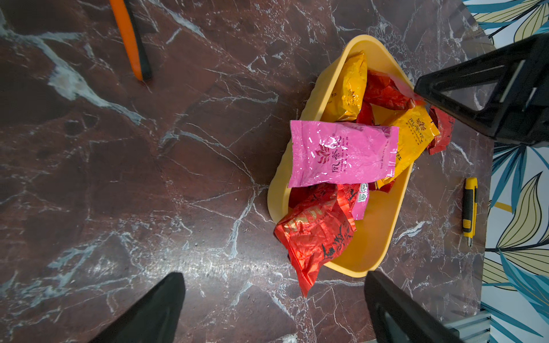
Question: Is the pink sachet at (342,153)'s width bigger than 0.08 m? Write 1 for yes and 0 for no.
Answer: 0

